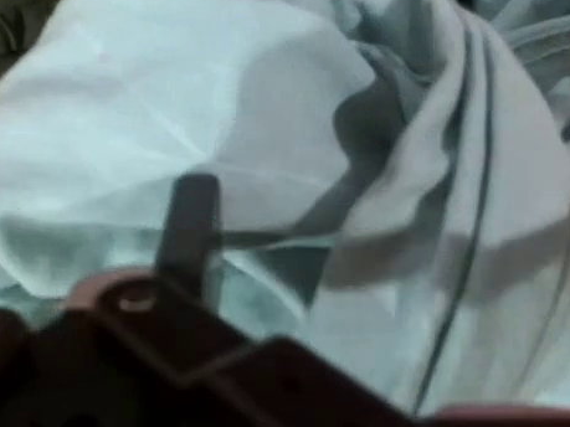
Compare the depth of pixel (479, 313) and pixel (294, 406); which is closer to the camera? pixel (294, 406)
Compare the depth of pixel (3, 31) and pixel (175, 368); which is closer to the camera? pixel (175, 368)
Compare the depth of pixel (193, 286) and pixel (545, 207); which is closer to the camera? pixel (193, 286)
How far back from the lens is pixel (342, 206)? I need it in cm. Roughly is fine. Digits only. 16
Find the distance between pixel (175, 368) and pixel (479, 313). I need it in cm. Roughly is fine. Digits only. 7
